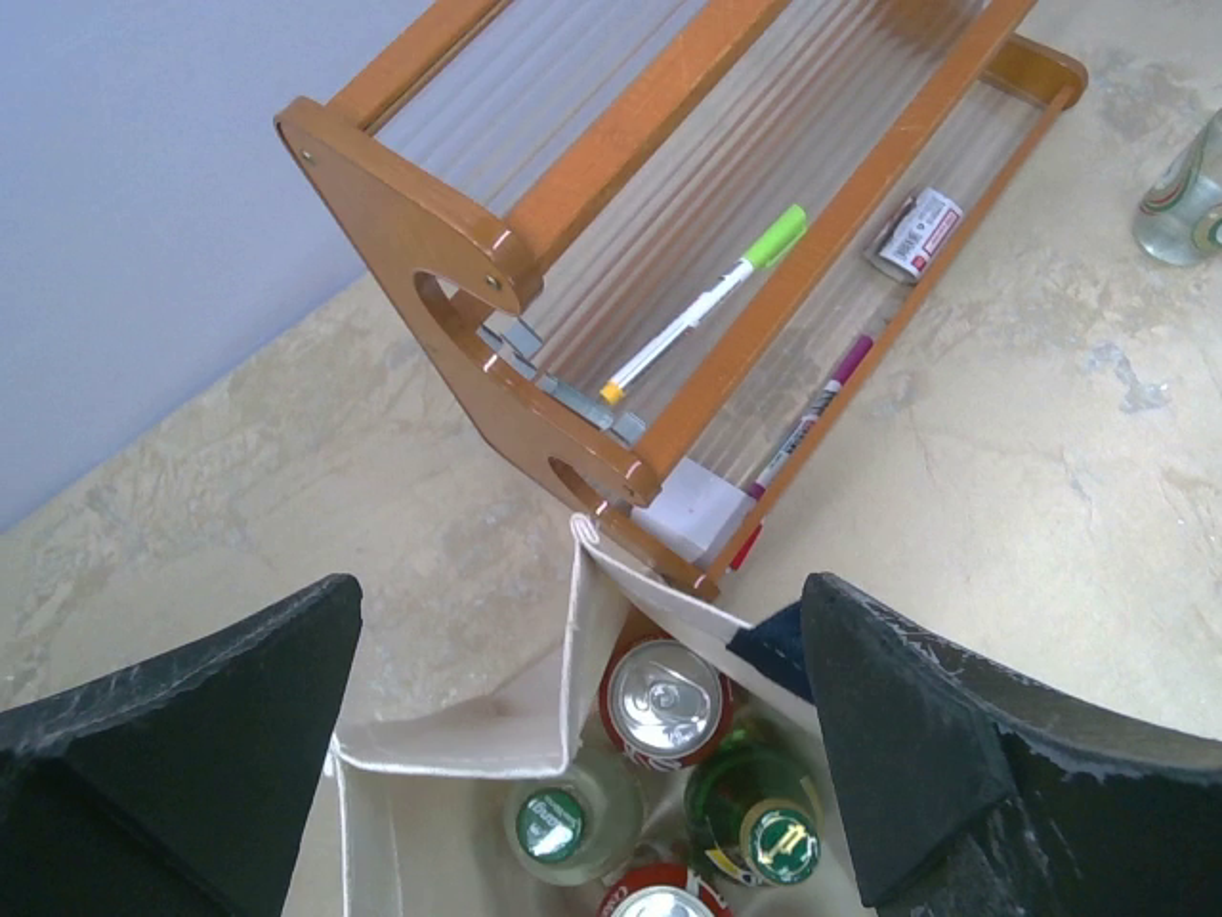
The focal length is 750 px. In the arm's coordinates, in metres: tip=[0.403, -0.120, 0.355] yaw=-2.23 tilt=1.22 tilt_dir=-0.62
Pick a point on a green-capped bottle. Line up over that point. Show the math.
Green-capped bottle: pixel (575, 822)
Spot straight below the gripper: (650, 694)
Gap right in the image ≈ -0.026 m
Gap up in the image ≈ -0.053 m
Image right, in the arm's axes = (cos(yaw), sin(yaw)) = (cos(-2.23), sin(-2.23)) = (-0.612, -0.790)
Image up, in the arm's axes = (-sin(yaw), cos(yaw)) = (0.790, -0.612)
Move = gap right × image right + gap up × image up = -0.026 × (-0.612, -0.790) + (-0.053) × (0.790, -0.612) = (-0.026, 0.053) m
Target = tip + move = (0.403, -0.120) + (-0.026, 0.053) = (0.377, -0.067) m
Length of the move = √((-0.026)² + 0.053²) = 0.059 m
Lined up to begin with (within 0.02 m)? 0.059 ≥ 0.02, so no
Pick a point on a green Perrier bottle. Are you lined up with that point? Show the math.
Green Perrier bottle: pixel (760, 822)
Spot straight below the gripper: (650, 694)
Gap right in the image ≈ 0.044 m
Gap up in the image ≈ -0.052 m
Image right, in the arm's axes = (cos(yaw), sin(yaw)) = (cos(-2.23), sin(-2.23)) = (-0.612, -0.790)
Image up, in the arm's axes = (-sin(yaw), cos(yaw)) = (0.790, -0.612)
Move = gap right × image right + gap up × image up = 0.044 × (-0.612, -0.790) + (-0.052) × (0.790, -0.612) = (-0.068, -0.003) m
Target = tip + move = (0.403, -0.120) + (-0.068, -0.003) = (0.335, -0.123) m
Length of the move = √((-0.068)² + (-0.003)²) = 0.068 m
Lined up (within 0.02 m)? 0.068 ≥ 0.02, so no
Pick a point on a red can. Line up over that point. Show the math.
Red can: pixel (663, 887)
Spot straight below the gripper: (650, 694)
Gap right in the image ≈ 0.004 m
Gap up in the image ≈ -0.083 m
Image right, in the arm's axes = (cos(yaw), sin(yaw)) = (cos(-2.23), sin(-2.23)) = (-0.612, -0.790)
Image up, in the arm's axes = (-sin(yaw), cos(yaw)) = (0.790, -0.612)
Move = gap right × image right + gap up × image up = 0.004 × (-0.612, -0.790) + (-0.083) × (0.790, -0.612) = (-0.068, 0.048) m
Target = tip + move = (0.403, -0.120) + (-0.068, 0.048) = (0.335, -0.072) m
Length of the move = √((-0.068)² + 0.048²) = 0.083 m
Lined up to begin with (within 0.02 m)? 0.083 ≥ 0.02, so no
